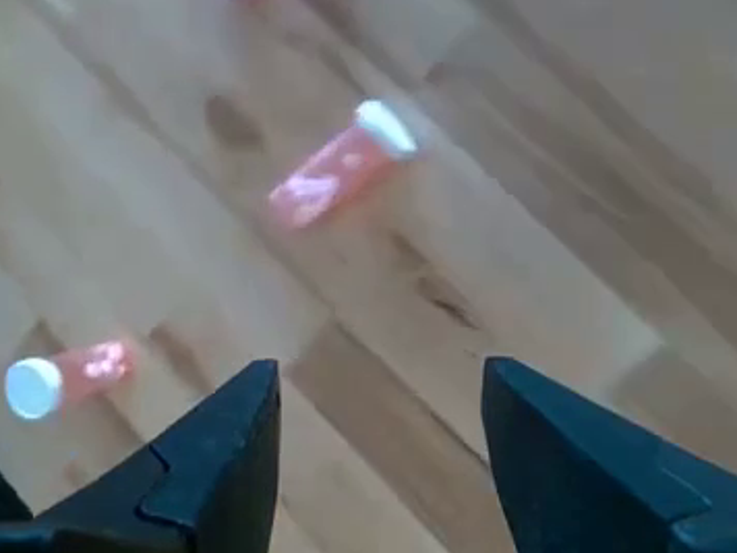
1. Measure how far the salmon bottle is from the gripper's fingertips.
about 8.1 in
